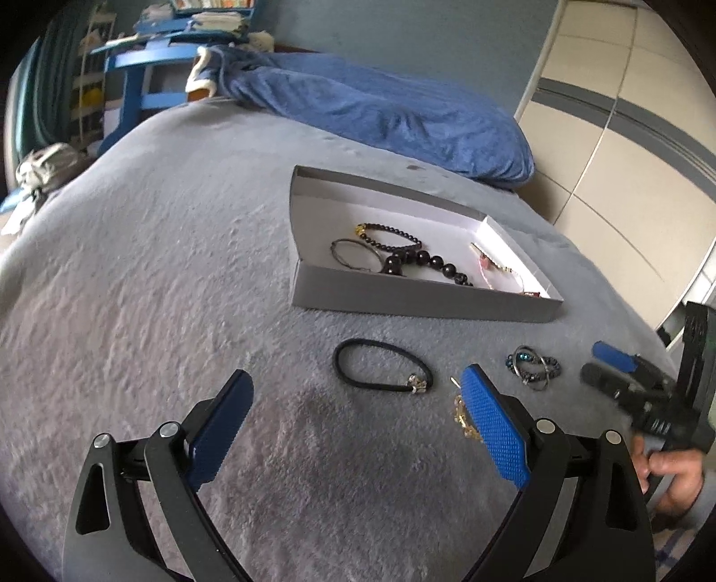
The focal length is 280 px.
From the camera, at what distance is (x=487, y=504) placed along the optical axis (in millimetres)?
105

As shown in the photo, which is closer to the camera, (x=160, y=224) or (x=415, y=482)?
(x=415, y=482)

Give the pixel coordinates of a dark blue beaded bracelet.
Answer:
(535, 365)

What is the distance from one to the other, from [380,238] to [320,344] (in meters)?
0.15

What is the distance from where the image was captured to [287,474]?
0.324 feet

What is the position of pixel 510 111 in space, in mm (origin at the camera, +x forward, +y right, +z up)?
(1508, 1157, 1400)

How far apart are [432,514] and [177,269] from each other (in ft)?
0.70

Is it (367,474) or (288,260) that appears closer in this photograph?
(367,474)

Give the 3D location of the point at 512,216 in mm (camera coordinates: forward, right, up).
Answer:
(667, 435, 225)

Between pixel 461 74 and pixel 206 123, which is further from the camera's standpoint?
pixel 461 74

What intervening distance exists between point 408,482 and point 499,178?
1.11m

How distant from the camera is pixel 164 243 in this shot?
17.6 centimetres

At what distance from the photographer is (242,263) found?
19.2cm

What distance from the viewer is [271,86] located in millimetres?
695

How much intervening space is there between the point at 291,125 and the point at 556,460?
84.5cm

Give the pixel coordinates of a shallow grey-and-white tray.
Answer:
(421, 307)

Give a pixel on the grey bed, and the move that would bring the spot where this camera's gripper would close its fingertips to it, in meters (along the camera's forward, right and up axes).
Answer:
(148, 278), offset (0.018, -0.143, 0.047)

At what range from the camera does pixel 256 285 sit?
0.18 metres

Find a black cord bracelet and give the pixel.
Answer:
[381,367]

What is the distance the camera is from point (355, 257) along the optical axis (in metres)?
0.24

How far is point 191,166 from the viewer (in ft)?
0.94
